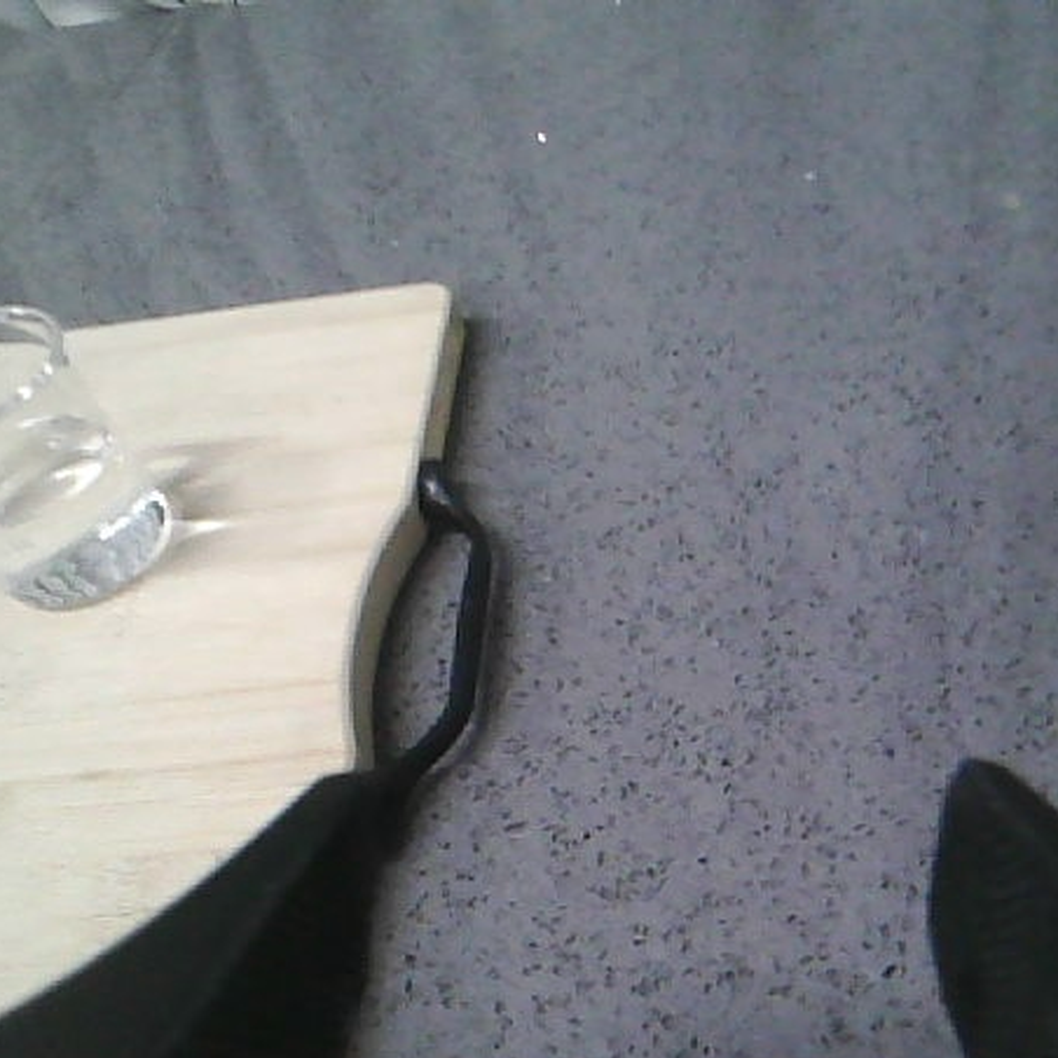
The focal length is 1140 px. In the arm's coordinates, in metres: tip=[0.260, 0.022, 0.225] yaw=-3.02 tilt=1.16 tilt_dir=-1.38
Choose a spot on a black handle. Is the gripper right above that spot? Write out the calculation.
Black handle: pixel (469, 637)
Going straight down, the gripper lands: below the picture
Offset right in the picture: about -0.063 m
Offset up in the picture: about 0.117 m
Picture right, in the arm's axes = (cos(yaw), sin(yaw)) = (cos(-3.02), sin(-3.02)) = (-0.993, -0.121)
Picture up, in the arm's axes = (-sin(yaw), cos(yaw)) = (0.121, -0.993)
Move = offset right * picture right + offset up * picture up = -0.063 * (-0.993, -0.121) + 0.117 * (0.121, -0.993) = (0.077, -0.109) m
Goal = tip + move = (0.260, 0.022) + (0.077, -0.109) = (0.337, -0.087) m
Length of the move = sqrt(0.077^2 + (-0.109)^2) = 0.133 m
Lined up (within 0.02 m)? 0.133 >= 0.02, so no
